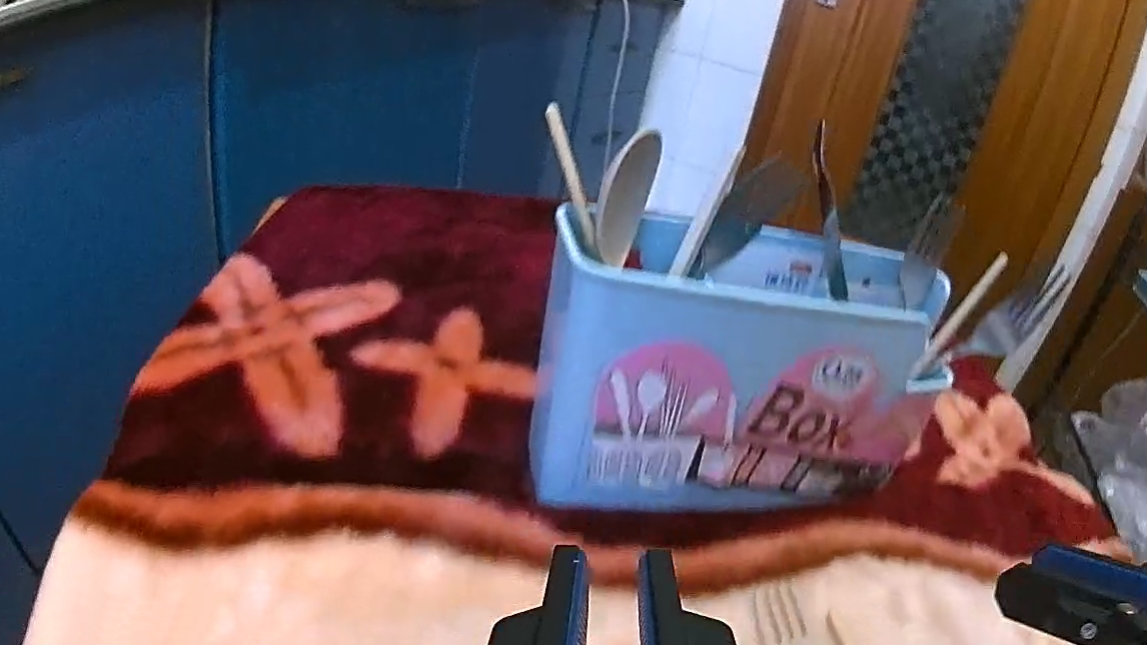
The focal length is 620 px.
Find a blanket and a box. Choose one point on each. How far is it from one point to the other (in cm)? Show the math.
Blanket: at (311, 521), depth ≈ 21.5 cm
Box: at (734, 390), depth ≈ 22.9 cm
Offset across the image ≈ 16.9 cm
Depth offset = 22.9 - 21.5 = 1.4 cm
Straight-line distance = √(offset across the image² + depth offset²) = √(16.9² + 1.4²) = 17.0 cm
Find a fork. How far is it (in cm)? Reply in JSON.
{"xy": [1012, 321], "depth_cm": 25.1}
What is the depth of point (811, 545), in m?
0.26
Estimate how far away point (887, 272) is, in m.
0.29
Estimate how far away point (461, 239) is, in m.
0.42
